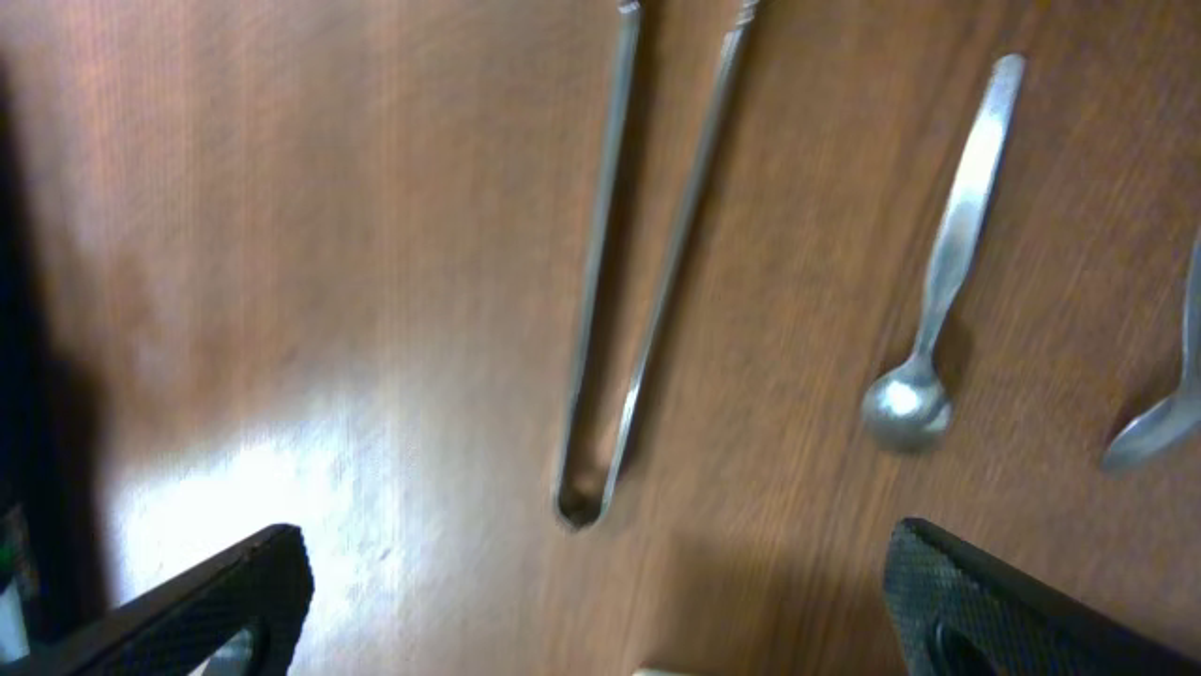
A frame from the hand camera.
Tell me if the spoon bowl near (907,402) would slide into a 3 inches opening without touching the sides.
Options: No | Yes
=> Yes
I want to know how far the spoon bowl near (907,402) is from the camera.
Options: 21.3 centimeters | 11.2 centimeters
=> 21.3 centimeters
